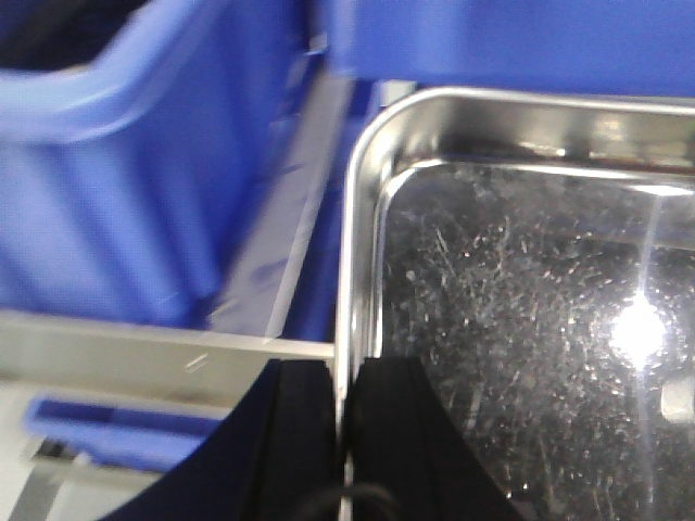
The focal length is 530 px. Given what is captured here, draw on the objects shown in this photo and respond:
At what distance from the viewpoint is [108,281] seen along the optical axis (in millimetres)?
273

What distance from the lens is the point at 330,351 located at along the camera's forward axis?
0.291 metres

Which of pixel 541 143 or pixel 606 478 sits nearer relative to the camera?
pixel 606 478

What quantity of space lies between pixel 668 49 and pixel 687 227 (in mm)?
79

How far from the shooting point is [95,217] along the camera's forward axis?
232 mm

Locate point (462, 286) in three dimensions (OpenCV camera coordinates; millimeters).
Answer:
(50, 19, 209)

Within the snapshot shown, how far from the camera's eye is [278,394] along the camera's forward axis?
3.91 inches

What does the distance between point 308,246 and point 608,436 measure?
20.3 cm

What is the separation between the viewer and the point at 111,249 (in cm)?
25.0

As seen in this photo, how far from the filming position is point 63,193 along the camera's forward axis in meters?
0.220

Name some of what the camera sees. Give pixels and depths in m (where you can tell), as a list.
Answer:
- steel rail [131, 352]
- silver tray [521, 327]: 0.202 m

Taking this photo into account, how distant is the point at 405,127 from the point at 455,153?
2.9 cm

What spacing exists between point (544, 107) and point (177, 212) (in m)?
0.173

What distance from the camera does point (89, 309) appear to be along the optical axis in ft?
0.972

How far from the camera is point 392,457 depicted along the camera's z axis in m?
0.083

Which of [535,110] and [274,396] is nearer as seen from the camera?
[274,396]

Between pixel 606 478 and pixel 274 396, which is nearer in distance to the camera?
pixel 274 396

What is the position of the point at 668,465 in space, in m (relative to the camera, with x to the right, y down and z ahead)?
(0.110, 0.075, 0.177)
